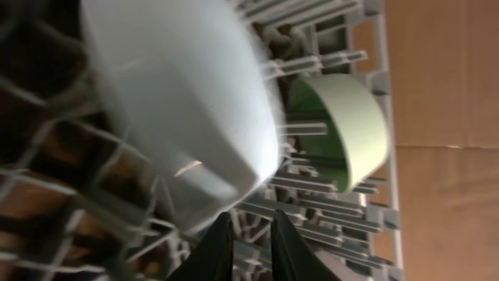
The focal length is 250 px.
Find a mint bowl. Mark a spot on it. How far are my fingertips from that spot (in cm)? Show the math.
Where the fingertips would meet: at (246, 232), depth ≈ 9.5 cm
Mint bowl: at (352, 124), depth ≈ 20.3 cm
Ahead = object depth − fingertip depth = 20.3 − 9.5 = 10.8 cm
Right of the fingertips ≈ 8.4 cm
Down from the fingertips ≈ -4.7 cm
Total distance = √(ahead² + right² + down²) = √(10.8² + 8.4² + (-4.7)²) = 14.5 cm
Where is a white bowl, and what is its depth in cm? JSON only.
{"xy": [179, 101], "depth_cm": 14.7}
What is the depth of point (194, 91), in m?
0.146
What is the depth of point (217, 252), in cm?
6.6
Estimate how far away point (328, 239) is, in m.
0.240
